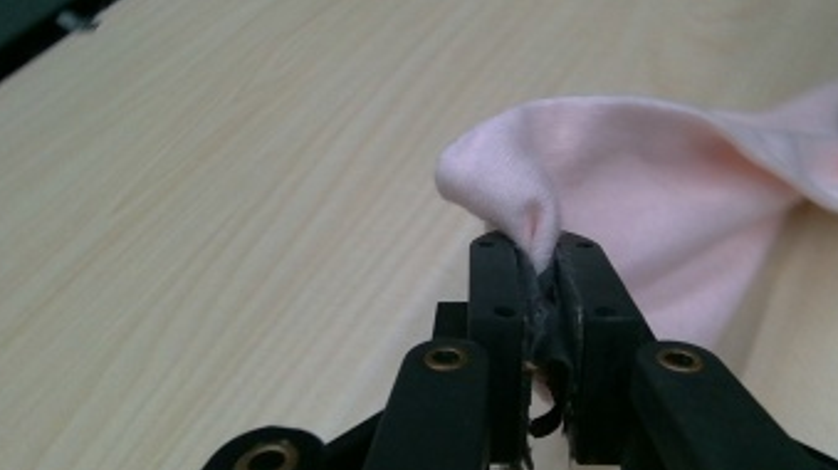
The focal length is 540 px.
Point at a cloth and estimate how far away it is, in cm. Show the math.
Location: (676, 181)
Endpoints: (701, 110), (724, 321)
Size in pixels = sqrt((724 - 701)^2 + (321 - 110)^2) = 212 px
Actual size ≈ 5.7 cm
Depth = focal length * actual size / size in pixels = 540 * 5.7 / 212 = 14.5 cm
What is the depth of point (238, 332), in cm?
18.0
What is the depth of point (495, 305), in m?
0.083
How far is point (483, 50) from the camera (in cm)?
24.9
